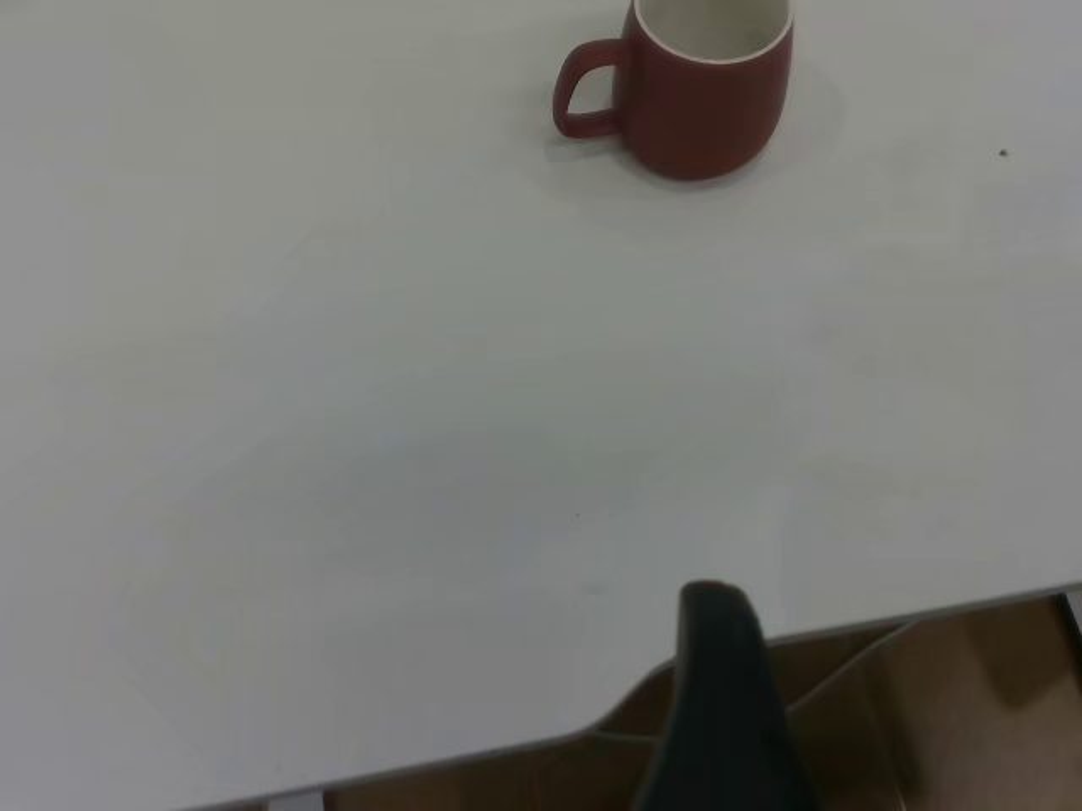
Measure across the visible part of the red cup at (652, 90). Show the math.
Physical size ~ 11.9 cm
Edge pixels: (555, 90), (785, 90)
Size in the image = 785 - 555 = 230 px
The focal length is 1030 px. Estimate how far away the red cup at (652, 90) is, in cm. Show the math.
Distance from the camera = focal length * physical size / size in the image = 1030 * 11.9 / 230 = 53.3 cm
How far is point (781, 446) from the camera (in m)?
0.507
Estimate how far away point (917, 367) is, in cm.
52.6
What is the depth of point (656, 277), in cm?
55.0
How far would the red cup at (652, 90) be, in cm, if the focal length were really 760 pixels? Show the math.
Distance from the camera = focal length * physical size / size in the image = 760 * 11.9 / 230 = 39.3 cm
